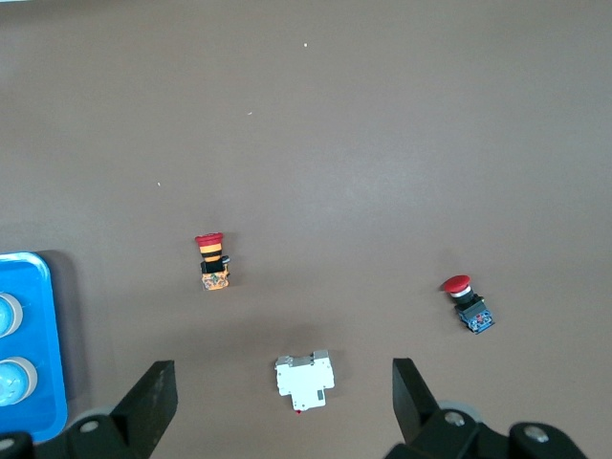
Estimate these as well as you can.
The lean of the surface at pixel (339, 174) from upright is 90 deg.
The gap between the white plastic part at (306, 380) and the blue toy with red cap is 0.186 metres.
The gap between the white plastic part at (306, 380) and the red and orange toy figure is 0.125 metres.
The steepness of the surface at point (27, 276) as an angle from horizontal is 2 deg.
